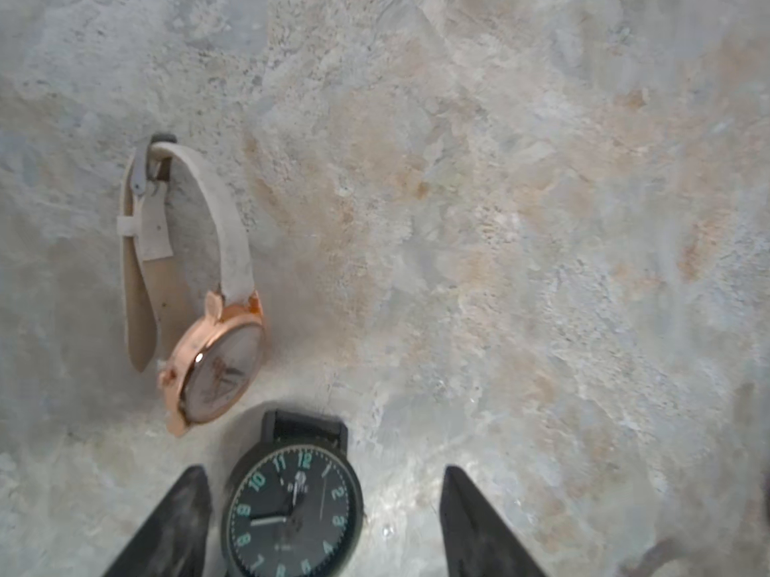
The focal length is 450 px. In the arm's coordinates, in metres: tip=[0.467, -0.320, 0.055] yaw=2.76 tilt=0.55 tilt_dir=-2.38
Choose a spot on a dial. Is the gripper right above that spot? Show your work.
Dial: pixel (293, 515)
Spot straight below the gripper: (297, 422)
Error right in the picture: about -0.002 m
Error up in the picture: about -0.021 m
Picture right, in the arm's axes = (cos(yaw), sin(yaw)) = (cos(2.76), sin(2.76)) = (-0.928, 0.372)
Picture up, in the arm's axes = (-sin(yaw), cos(yaw)) = (-0.372, -0.928)
Move = error right * picture right + error up * picture up = -0.002 * (-0.928, 0.372) + (-0.021) * (-0.372, -0.928) = (0.010, 0.019) m
New position = tip + move = (0.467, -0.320) + (0.010, 0.019) = (0.477, -0.301) m
Length of the move = sqrt(0.010^2 + 0.019^2) = 0.021 m
Lined up (within 0.02 m)? 0.021 >= 0.02, so no
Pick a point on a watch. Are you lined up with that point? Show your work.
Watch: pixel (209, 347)
Spot straight below the gripper: (297, 422)
Error right in the picture: about -0.024 m
Error up in the picture: about 0.026 m
Picture right, in the arm's axes = (cos(yaw), sin(yaw)) = (cos(2.76), sin(2.76)) = (-0.928, 0.372)
Picture up, in the arm's axes = (-sin(yaw), cos(yaw)) = (-0.372, -0.928)
Move = error right * picture right + error up * picture up = -0.024 * (-0.928, 0.372) + 0.026 * (-0.372, -0.928) = (0.013, -0.033) m
New position = tip + move = (0.467, -0.320) + (0.013, -0.033) = (0.480, -0.353) m
Length of the move = sqrt(0.013^2 + (-0.033)^2) = 0.035 m
Lined up (within 0.02 m)? 0.035 >= 0.02, so no
